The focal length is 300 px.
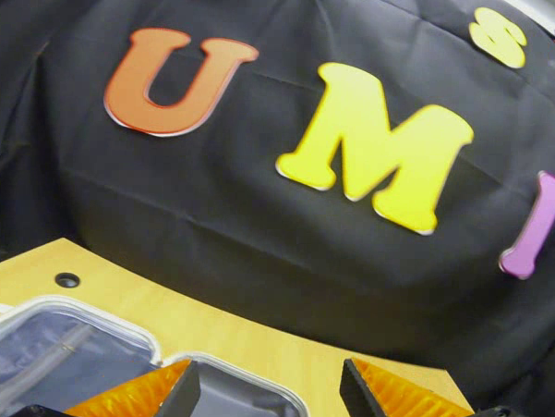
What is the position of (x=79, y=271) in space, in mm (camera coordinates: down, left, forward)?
(135, 414, 504)

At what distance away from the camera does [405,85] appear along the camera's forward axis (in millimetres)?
522

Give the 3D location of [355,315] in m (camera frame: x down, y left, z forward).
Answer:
(0.265, -0.174, 0.595)

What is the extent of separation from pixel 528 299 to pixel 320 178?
25.68 inches

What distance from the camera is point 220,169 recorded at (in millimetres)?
563

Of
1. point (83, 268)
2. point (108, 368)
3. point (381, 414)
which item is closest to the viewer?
point (381, 414)

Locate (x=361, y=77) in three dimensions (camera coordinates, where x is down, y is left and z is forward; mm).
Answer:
(-304, -165, 527)

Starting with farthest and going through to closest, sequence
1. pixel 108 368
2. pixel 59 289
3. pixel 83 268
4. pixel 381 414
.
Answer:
pixel 83 268
pixel 59 289
pixel 108 368
pixel 381 414

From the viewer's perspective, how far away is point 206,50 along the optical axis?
0.548 meters

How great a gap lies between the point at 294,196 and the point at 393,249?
235 millimetres

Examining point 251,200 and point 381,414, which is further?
point 251,200

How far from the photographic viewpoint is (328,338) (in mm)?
618

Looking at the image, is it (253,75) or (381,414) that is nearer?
(381,414)

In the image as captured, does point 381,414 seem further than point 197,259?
No

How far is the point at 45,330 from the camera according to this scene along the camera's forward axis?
264 millimetres

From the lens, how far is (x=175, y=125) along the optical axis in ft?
1.835

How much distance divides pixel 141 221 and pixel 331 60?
21.45 inches

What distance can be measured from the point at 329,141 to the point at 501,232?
0.463 meters

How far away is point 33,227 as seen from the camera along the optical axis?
59.8 cm

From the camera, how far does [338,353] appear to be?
586mm

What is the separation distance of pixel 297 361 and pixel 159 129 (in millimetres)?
604

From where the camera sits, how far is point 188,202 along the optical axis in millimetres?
572

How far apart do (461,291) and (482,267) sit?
3.25 inches
